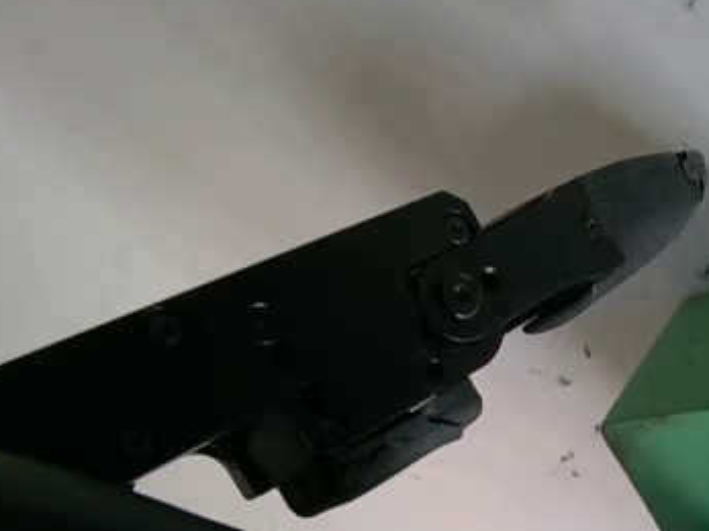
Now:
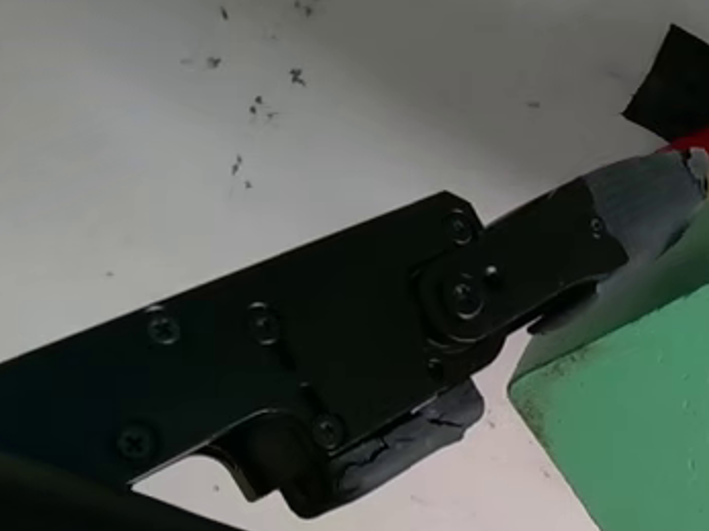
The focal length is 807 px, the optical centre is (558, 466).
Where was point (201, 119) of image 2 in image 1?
[533, 416]
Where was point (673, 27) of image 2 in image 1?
out of view
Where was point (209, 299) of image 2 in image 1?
on the gripper
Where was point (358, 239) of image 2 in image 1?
on the gripper
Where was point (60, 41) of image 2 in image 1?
hidden
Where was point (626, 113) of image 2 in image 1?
out of view
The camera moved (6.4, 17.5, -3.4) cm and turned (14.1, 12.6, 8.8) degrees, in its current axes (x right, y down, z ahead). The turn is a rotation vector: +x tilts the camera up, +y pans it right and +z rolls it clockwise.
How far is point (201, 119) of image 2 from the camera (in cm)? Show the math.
Same point in image 1: (533, 416)
Lens distortion: small
Without the rotation = (533, 416) rotated by (-14.1, -12.6, -8.8) degrees = (357, 637)
Shift in y = 637 - 119 = 518 px
Pixels from centre = 637 - 466 = 171 px
Depth = (focal length · move down - pixels from centre · move ahead) / shift = (807 · 17.5 - 171 · (-3.4)) / 518 = (14122.5 - (-581.4)) / 518 = 14703.9 / 518 = 28.4 cm
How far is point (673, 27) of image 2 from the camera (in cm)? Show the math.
Same point in image 1: out of view, so can't triangulate
Depth ≈ 23.5 cm
